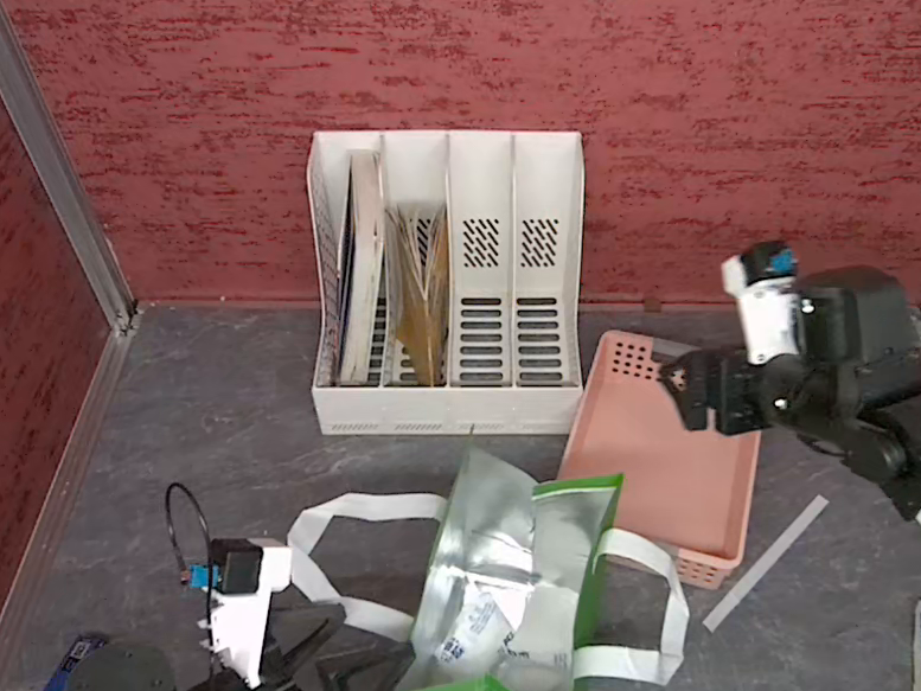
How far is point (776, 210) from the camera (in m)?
1.14
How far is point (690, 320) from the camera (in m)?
1.23
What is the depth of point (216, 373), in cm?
116.4
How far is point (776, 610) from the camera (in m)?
0.95
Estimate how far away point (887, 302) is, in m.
0.55
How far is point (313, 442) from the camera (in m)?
1.08
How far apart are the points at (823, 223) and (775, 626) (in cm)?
55.1
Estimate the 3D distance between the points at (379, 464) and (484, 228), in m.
0.35
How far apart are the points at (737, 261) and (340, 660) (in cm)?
42.4
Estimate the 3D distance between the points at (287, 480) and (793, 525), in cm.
60.8
